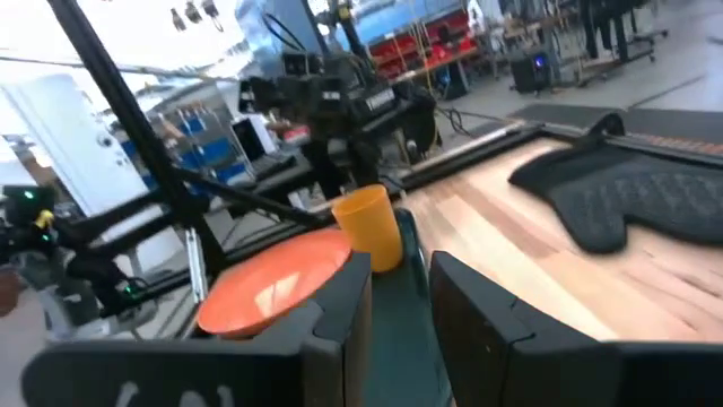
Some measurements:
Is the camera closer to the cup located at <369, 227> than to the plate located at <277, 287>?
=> Yes.
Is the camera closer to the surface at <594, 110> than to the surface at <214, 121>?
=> Yes.
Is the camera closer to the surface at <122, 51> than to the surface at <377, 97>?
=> No.
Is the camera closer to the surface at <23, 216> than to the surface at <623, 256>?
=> No.
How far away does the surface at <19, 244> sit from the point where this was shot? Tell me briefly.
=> The camera sees the surface at <19, 244> at a depth of 620mm.
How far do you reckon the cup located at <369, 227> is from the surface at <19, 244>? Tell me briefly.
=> The distance of the cup located at <369, 227> from the surface at <19, 244> is about 612mm.
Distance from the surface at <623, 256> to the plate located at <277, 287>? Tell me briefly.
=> Straight-line distance, the plate located at <277, 287> to the surface at <623, 256>: 459mm.
